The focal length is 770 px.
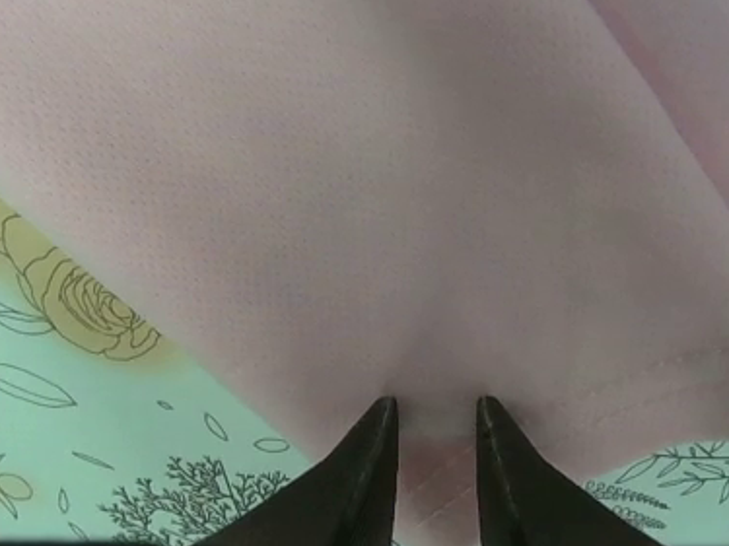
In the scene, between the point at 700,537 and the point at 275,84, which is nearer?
the point at 275,84

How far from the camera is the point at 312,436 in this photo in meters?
0.155

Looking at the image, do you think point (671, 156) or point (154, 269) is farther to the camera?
point (154, 269)

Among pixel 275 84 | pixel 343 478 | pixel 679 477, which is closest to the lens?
pixel 343 478

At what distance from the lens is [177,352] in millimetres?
153

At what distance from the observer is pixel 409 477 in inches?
6.06

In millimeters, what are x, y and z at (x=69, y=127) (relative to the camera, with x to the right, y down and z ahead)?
(-47, -23, 130)

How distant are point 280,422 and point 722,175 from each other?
94 millimetres

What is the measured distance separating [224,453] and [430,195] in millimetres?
77

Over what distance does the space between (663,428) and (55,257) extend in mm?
119

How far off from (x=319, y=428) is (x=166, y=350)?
3.4cm

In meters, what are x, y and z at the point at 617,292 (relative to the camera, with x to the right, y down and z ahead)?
(0.043, 0.003, 0.127)

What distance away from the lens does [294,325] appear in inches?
5.59

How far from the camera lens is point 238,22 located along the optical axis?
11.8cm

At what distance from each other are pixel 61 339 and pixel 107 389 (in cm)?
1.4

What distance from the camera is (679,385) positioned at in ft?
0.444

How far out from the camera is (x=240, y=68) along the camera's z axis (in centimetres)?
12.1

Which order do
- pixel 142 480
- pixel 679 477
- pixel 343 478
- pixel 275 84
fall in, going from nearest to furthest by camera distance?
pixel 343 478 < pixel 275 84 < pixel 679 477 < pixel 142 480

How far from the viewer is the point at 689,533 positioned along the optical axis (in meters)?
0.157

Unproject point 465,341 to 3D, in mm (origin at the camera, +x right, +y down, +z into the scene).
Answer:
(18, 12, 138)

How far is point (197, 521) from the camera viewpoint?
0.582 ft

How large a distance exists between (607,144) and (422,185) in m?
0.030

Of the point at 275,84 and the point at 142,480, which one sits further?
the point at 142,480
